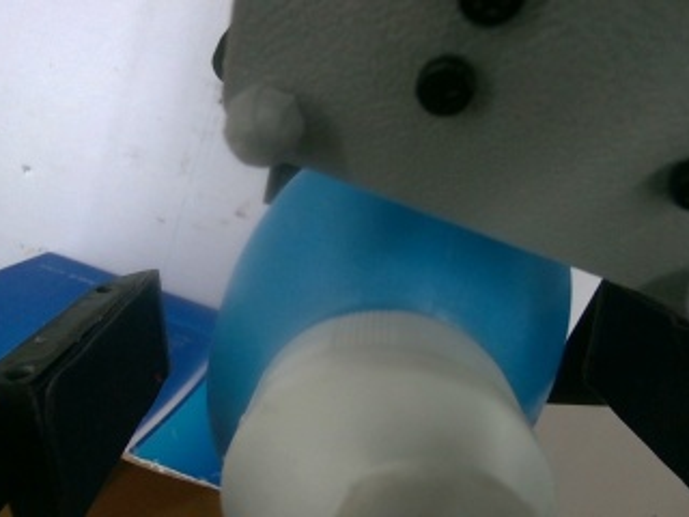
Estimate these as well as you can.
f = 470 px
Which one is less deep in the scene, the blue bottle located at (388, 281) or the surface at (24, 134)? Tell me briefly. Answer: Going with the blue bottle located at (388, 281).
What's the camera's distance to the surface at (151, 149), in centimeters? Tell me briefly. Answer: Around 32 cm.
What's the depth to the surface at (685, 369), in centimeters? Answer in a sentence. Answer: I'd say 9 cm.
How far is the surface at (207, 136) from where the picture was taken, in centimeters? Answer in a sentence. Answer: The surface at (207, 136) sits about 32 cm away.
What distance separates the surface at (132, 61) from the camera, in centimeters? Tell me briefly. Answer: Roughly 30 cm from the viewpoint.
